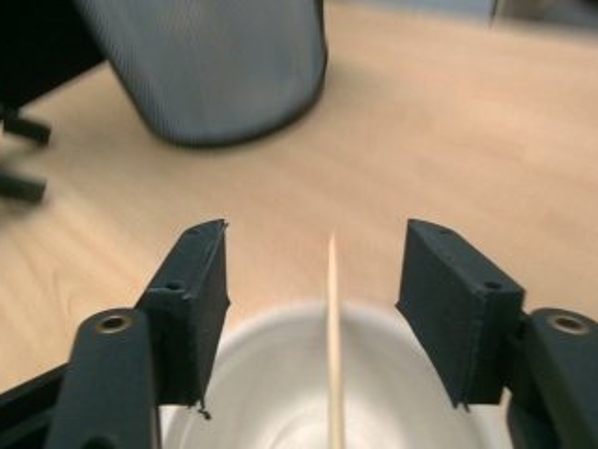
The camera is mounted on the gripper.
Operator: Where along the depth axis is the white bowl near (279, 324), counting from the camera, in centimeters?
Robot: Around 19.3 cm.
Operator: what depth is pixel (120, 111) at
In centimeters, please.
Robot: Around 43.6 cm.
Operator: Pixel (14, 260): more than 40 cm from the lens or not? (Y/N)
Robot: N.
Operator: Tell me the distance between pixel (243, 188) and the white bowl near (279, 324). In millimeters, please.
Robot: Around 157 mm.
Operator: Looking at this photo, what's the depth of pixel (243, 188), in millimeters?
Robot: Around 325 mm.
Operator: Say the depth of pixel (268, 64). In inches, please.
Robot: Around 12.9 in.
